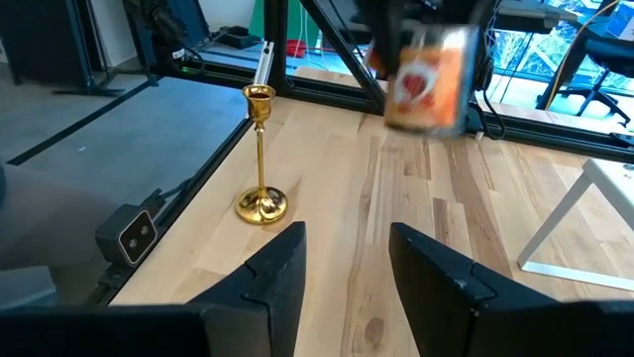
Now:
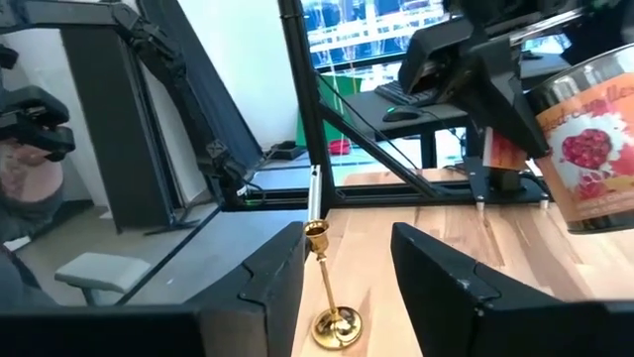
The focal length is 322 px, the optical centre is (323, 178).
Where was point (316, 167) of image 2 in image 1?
[269, 44]
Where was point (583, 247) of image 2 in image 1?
[499, 177]
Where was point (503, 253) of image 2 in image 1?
[432, 170]
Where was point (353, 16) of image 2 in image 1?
out of view
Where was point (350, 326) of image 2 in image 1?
[275, 206]
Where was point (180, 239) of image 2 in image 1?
[98, 106]
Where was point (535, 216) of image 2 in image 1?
[468, 145]
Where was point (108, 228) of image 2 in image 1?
[3, 76]
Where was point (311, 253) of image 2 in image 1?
[247, 134]
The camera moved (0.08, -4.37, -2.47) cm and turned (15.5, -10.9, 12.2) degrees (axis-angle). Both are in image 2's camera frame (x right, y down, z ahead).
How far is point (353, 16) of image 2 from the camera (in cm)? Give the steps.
Match in image 1: out of view, so can't triangulate
Estimated depth ≈ 321.8 cm
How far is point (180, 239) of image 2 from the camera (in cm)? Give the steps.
Match in image 1: (98, 106)
Lens distortion: small
Corrected for the turn = (98, 106) rotated by (-15.5, 10.9, -12.2) degrees = (180, 234)
Shift in y = 234 - 239 = -5 px, too small to triangulate
Estimated depth ≈ 240.0 cm
